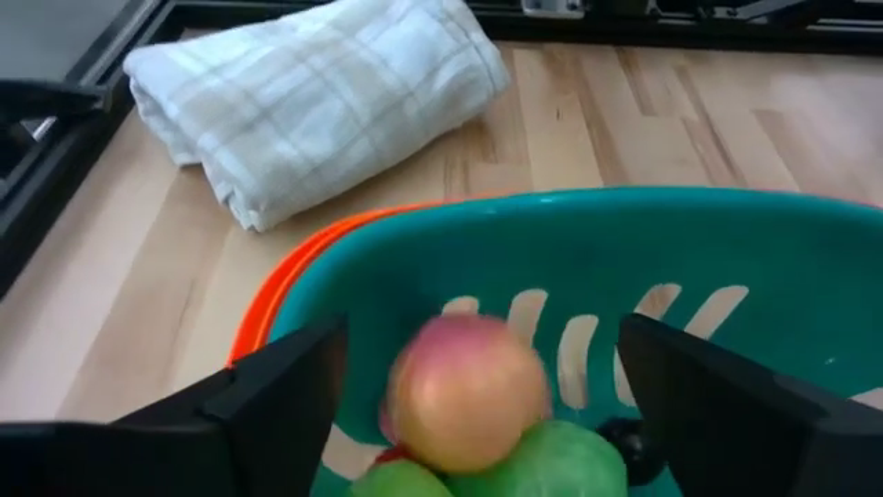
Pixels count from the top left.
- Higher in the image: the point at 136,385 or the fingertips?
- the fingertips
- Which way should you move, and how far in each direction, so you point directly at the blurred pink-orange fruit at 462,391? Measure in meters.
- left 0.005 metres, down 0.032 metres
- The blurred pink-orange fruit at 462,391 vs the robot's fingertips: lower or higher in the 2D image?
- lower
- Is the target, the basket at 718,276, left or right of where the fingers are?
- right
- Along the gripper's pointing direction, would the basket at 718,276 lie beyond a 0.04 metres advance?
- yes
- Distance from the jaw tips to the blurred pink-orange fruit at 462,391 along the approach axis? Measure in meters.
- 0.019 metres
